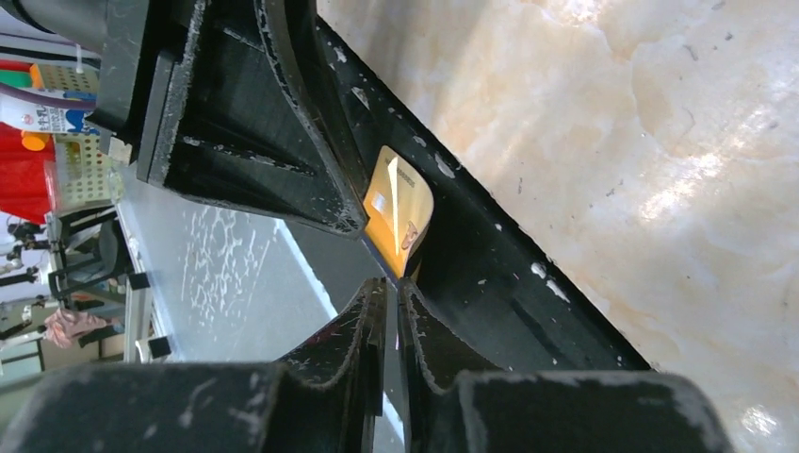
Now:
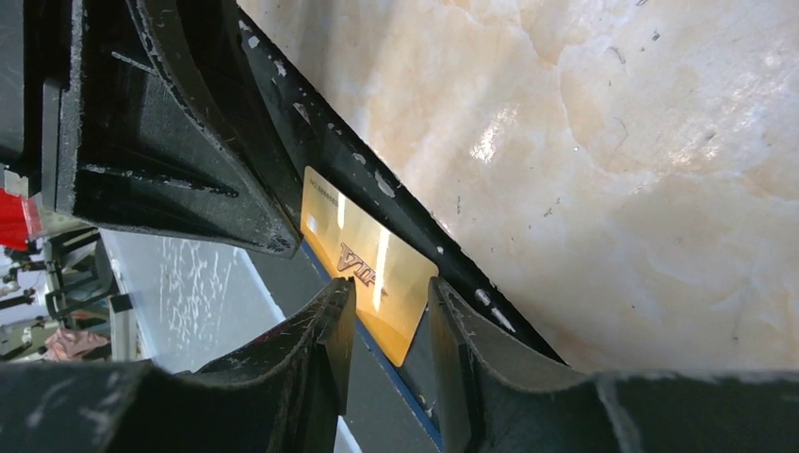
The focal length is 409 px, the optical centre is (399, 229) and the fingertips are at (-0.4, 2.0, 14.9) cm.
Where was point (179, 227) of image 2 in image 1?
[255, 204]
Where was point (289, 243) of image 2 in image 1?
[357, 225]
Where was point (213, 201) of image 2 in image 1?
[291, 179]
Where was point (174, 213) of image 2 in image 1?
[251, 190]
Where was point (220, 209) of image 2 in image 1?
[296, 187]
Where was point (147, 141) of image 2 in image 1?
[236, 117]
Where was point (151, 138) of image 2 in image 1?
[240, 114]
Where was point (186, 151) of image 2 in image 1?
[271, 129]
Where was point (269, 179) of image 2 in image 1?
[342, 160]
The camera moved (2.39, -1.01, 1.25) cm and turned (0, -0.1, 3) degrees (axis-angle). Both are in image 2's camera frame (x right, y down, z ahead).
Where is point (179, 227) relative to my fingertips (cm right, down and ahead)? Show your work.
In image 1: (255, 204)
Lens distortion: small
With the camera's turn undone = (255, 204) rotated by (0, 0.1, -3) degrees = (255, 212)
Shift in x = 255 - 179 = 76 px
Pixels from centre = 255 - 399 = -144 px
Depth = (focal length * move right - pixels from centre * move ahead) / shift = (409 * 2.39 - (-144) * 1.25) / 76 = (977.51 - (-180)) / 76 = 1157.51 / 76 = 15.2 cm
Right of the camera = (x - centre x) * depth / focal length = (179 - 399) * 15.2 / 409 = -8.2 cm
Down from the camera = (y - centre y) * depth / focal length = (227 - 229) * 15.2 / 409 = -0.1 cm
Offset = (right, down, depth) - fingertips = (-8.2, -0.1, 15.2) - (-0.4, 2.0, 14.9) = (-7.8, -2.1, 0.3) cm
Between the fingers? no
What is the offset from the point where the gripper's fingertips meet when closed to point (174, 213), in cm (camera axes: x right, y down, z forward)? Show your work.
In image 1: (251, 190)
Lens distortion: small
With the camera's turn undone = (251, 190) rotated by (0, 0.1, -3) degrees = (250, 198)
Shift in x = 250 - 174 = 76 px
Pixels from centre = 250 - 399 = -149 px
Depth = (focal length * move right - pixels from centre * move ahead) / shift = (409 * 2.39 - (-149) * 1.25) / 76 = (977.51 - (-186.25)) / 76 = 1163.76 / 76 = 15.3 cm
Right of the camera = (x - centre x) * depth / focal length = (174 - 399) * 15.3 / 409 = -8.4 cm
Down from the camera = (y - centre y) * depth / focal length = (213 - 229) * 15.3 / 409 = -0.6 cm
Offset = (right, down, depth) - fingertips = (-8.4, -0.6, 15.3) - (-0.4, 2.0, 14.9) = (-8.0, -2.6, 0.4) cm
Between the fingers? no
